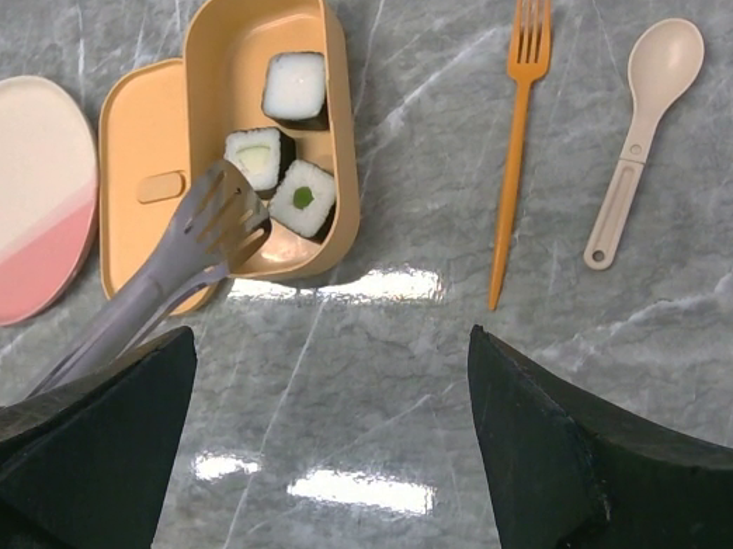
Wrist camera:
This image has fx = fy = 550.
From the viewpoint of this photo, pixel (110, 65) is 43.4 centimetres away.
Seen from the camera, pixel (492, 285) lies at a depth of 31.3 centimetres.
The z-distance from the camera to pixel (594, 311) is 29.7 centimetres.
